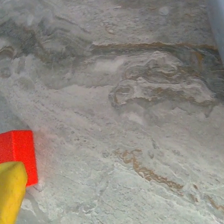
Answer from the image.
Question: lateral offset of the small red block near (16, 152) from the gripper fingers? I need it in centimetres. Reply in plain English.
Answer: 12.2 centimetres to the left, approximately.

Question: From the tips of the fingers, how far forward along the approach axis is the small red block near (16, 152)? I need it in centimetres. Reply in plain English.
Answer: Approximately 10.6 centimetres.

